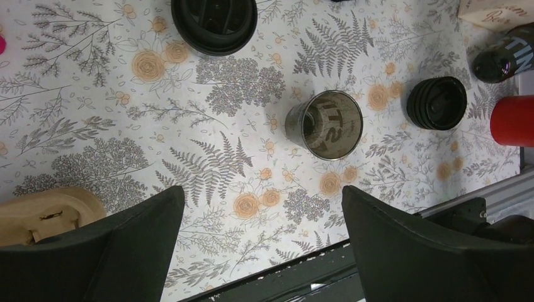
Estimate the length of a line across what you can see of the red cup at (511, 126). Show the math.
Real size ≈ 10.1 cm
Endpoints: (511, 96), (511, 145)
Apparent size = 145 - 96 = 49 px
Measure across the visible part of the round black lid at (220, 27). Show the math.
Real size ≈ 8.2 cm
Endpoints: (177, 27), (255, 27)
Apparent size = 255 - 177 = 78 px
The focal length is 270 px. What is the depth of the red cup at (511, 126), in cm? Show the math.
Depth = focal length * real size / apparent size = 270 * 10.1 / 49 = 55.7 cm
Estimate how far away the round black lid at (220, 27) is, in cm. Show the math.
Depth = focal length * real size / apparent size = 270 * 8.2 / 78 = 28.4 cm
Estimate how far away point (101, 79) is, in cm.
33.6
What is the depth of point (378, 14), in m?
0.451
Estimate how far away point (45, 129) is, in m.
0.323
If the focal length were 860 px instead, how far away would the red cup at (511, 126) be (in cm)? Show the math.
Depth = focal length * real size / apparent size = 860 * 10.1 / 49 = 177.3 cm
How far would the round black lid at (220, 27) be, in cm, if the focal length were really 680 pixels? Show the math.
Depth = focal length * real size / apparent size = 680 * 8.2 / 78 = 71.5 cm
